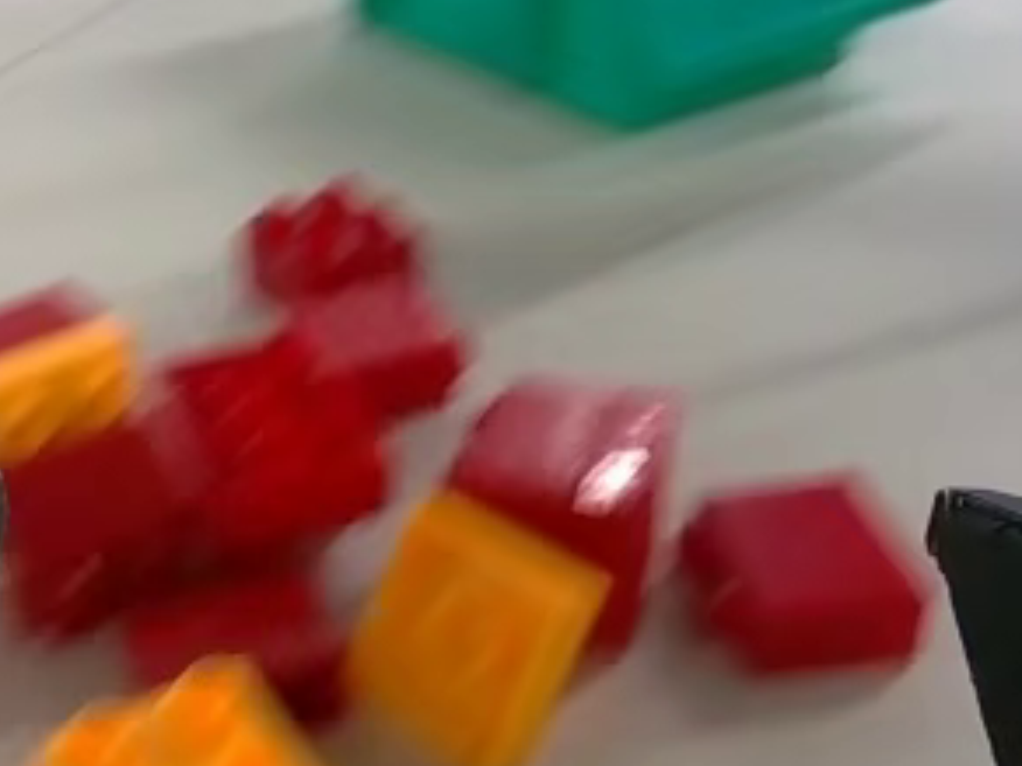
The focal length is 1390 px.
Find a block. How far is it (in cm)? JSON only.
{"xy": [481, 617], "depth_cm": 20.6}
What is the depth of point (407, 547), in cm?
21.4
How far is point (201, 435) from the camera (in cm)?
23.5
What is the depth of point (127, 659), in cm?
21.3
